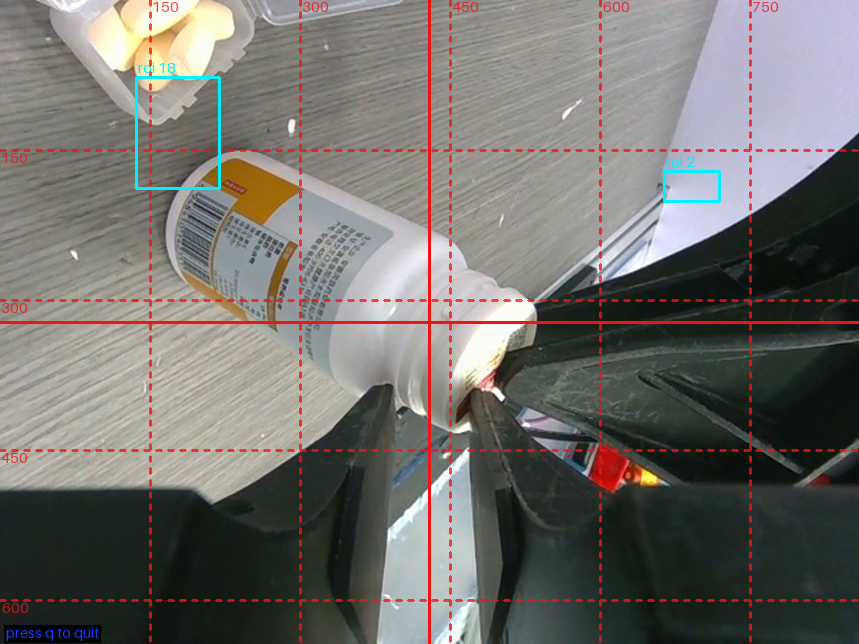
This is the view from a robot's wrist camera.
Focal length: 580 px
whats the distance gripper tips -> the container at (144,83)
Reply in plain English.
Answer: 0.103 meters.
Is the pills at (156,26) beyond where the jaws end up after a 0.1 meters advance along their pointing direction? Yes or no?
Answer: no
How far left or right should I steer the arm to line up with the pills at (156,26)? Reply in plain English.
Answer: Roughly 0.062 meters left.
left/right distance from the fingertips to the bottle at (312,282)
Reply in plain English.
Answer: 0.028 meters left, approximately.
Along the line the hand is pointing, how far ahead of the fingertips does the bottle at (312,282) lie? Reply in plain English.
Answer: That'd be 0.020 meters.
